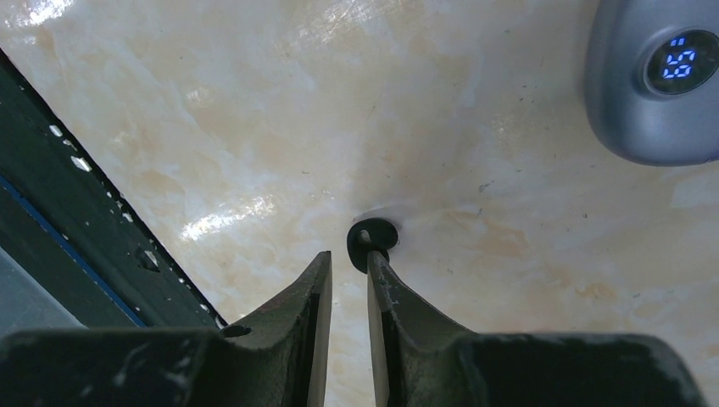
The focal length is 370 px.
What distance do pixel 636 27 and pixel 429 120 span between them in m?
0.065

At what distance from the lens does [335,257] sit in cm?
18.5

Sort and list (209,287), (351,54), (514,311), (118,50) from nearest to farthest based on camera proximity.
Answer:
1. (351,54)
2. (118,50)
3. (514,311)
4. (209,287)

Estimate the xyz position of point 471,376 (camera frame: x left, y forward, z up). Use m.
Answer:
(-0.010, 0.032, -0.015)

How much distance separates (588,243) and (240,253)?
16.7cm

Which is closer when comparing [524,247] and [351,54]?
[351,54]

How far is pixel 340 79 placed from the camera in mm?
136

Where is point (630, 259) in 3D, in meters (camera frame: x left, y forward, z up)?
(-0.110, 0.147, -0.022)

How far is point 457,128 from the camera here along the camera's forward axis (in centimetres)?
13.6

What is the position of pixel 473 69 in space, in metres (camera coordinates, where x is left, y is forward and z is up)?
(-0.039, 0.124, 0.046)

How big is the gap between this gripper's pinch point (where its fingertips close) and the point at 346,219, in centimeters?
2.6

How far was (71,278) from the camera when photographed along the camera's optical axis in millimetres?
240

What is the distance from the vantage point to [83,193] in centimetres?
20.1

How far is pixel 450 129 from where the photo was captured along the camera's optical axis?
5.37 inches

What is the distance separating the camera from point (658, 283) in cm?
15.0

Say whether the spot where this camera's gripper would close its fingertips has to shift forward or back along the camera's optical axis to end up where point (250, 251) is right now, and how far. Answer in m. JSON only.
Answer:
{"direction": "forward", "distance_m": 0.048}

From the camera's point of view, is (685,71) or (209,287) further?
(209,287)

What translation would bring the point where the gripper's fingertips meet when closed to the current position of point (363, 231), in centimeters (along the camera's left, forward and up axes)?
(-0.6, 2.2, 0.8)

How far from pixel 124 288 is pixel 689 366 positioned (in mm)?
318

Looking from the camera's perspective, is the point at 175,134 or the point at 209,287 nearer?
the point at 175,134

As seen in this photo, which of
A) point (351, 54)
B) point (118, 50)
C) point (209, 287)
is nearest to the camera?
point (351, 54)

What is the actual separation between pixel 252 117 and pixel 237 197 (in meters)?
0.044

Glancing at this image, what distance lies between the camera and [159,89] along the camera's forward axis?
15.7cm

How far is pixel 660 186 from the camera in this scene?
0.425ft

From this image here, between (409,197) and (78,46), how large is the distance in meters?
0.155

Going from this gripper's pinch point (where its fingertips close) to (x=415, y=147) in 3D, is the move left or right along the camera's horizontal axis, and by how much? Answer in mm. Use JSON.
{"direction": "right", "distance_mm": 26}

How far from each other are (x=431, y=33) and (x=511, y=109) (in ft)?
0.126
